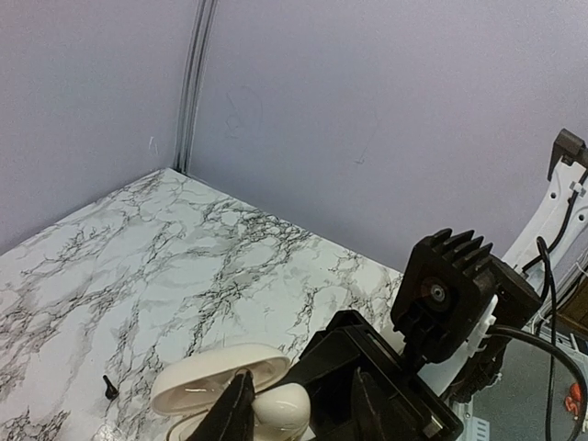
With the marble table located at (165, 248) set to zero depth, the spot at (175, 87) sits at 14 centimetres.
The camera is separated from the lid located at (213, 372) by 9 centimetres.
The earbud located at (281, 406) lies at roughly 9 centimetres from the camera.
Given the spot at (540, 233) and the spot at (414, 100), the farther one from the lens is the spot at (414, 100).
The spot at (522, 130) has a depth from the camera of 47 centimetres.
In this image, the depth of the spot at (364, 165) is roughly 63 centimetres.
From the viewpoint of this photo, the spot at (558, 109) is 42 centimetres away.
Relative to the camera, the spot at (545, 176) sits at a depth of 48 centimetres.
